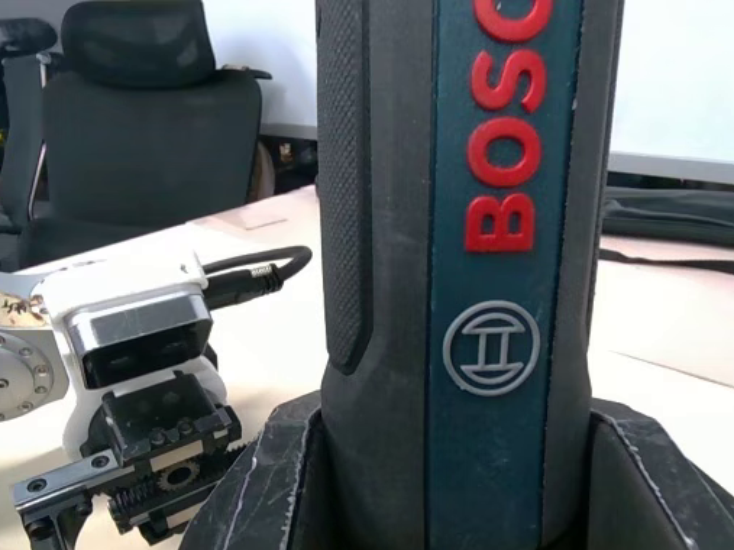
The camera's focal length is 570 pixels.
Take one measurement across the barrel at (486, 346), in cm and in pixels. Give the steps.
True size: about 3.2 cm
Edges: (327, 346), (587, 346)
Size in pixels = 587 - 327 = 260 px
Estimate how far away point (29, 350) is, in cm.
22.8
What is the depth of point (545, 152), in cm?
6.2
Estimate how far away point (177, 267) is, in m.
0.186
